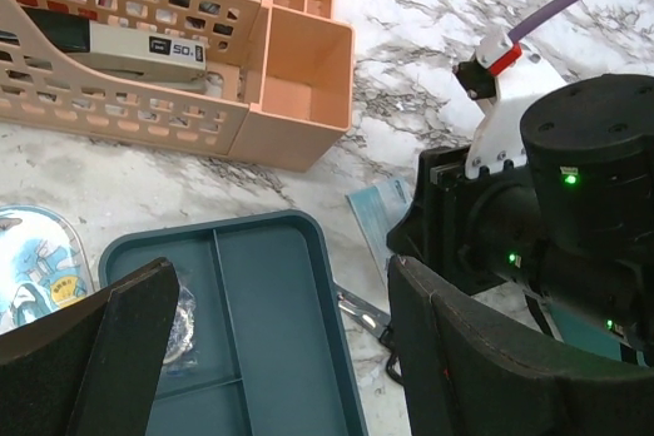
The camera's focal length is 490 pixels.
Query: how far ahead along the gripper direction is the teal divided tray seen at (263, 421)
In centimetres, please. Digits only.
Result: 2.3
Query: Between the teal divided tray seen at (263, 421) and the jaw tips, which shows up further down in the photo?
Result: the teal divided tray seen at (263, 421)
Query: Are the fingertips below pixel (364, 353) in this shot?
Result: no
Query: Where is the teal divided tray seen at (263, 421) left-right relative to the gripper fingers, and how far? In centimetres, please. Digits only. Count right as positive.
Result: -2.2
